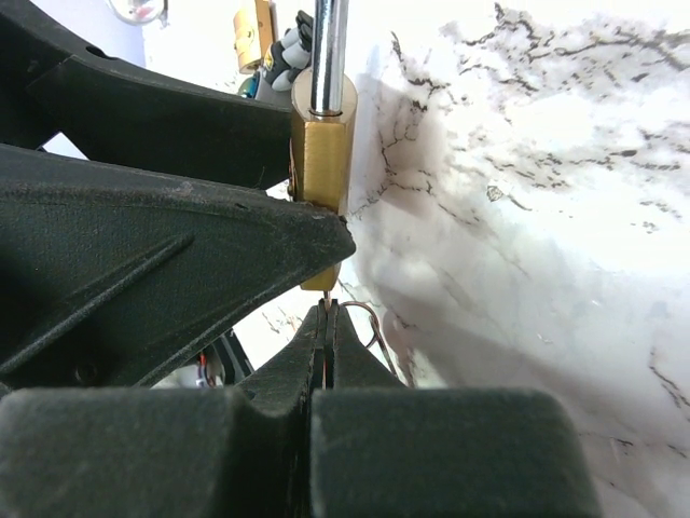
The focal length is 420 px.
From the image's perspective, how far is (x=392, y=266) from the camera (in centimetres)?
15.0

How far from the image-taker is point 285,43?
169 millimetres

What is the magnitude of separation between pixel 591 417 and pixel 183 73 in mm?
395

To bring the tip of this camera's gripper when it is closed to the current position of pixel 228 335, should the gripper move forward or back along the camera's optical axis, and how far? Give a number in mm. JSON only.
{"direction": "forward", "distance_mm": 243}

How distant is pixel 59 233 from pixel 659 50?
0.383 ft

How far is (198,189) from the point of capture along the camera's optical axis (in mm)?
87

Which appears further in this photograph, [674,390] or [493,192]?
[493,192]

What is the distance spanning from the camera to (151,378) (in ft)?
0.33

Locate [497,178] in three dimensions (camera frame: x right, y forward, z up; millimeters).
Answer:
(37, 106, 21)

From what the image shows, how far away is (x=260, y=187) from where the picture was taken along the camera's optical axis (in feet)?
0.50

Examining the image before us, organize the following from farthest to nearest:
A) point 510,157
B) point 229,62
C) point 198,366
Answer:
1. point 198,366
2. point 229,62
3. point 510,157

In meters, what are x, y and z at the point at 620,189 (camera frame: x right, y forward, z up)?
(0.053, 0.081, 0.014)

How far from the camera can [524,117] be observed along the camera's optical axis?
96mm

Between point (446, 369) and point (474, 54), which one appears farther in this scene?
point (446, 369)

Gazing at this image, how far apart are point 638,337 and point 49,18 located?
18.2 cm

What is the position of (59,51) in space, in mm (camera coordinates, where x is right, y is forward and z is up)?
(-84, 122, 61)

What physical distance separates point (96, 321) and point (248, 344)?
0.24 meters

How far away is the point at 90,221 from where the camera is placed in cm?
8.4

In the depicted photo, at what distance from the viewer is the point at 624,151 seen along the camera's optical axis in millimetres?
80

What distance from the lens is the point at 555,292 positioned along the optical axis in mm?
97

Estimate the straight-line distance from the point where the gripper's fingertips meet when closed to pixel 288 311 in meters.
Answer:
0.10

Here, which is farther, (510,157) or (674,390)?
(510,157)

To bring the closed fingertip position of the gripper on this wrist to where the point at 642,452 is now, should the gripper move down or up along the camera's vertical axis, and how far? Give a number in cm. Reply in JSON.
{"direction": "down", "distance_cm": 2.0}

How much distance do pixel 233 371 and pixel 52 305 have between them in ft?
1.05

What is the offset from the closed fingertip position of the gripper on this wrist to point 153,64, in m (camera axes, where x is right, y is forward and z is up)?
(-0.224, 0.347, 0.253)

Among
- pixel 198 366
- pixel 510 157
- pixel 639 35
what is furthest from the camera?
pixel 198 366

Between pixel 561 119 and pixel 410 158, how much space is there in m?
0.05
